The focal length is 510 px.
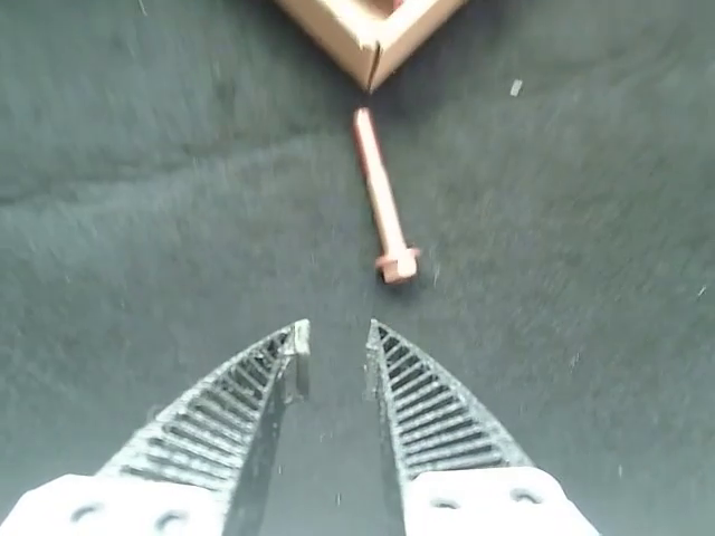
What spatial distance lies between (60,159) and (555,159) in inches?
8.37

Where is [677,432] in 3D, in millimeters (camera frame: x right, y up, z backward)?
(140, -73, -217)

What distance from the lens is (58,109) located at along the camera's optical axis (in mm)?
215

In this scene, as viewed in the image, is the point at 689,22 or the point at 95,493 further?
the point at 689,22

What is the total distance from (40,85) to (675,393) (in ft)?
0.987

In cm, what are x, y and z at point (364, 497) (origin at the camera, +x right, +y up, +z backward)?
(0.6, -9.5, -20.6)

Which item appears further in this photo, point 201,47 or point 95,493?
point 201,47

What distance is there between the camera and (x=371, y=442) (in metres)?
0.208

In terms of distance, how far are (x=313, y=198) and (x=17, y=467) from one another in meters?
0.159

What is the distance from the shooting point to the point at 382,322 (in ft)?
0.702

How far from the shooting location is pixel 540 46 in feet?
0.769

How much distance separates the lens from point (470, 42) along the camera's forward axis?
9.14 inches

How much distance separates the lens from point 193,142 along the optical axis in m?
0.217

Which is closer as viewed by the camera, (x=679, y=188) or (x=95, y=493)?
(x=95, y=493)

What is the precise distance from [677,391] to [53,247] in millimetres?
269

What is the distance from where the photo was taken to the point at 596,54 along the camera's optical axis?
23.6 cm

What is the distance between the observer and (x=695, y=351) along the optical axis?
221 millimetres

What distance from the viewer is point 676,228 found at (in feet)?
0.746

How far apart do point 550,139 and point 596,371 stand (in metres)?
0.103

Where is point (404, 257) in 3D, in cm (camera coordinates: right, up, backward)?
(2.3, 0.2, -20.6)

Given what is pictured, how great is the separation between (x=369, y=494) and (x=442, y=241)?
108 millimetres
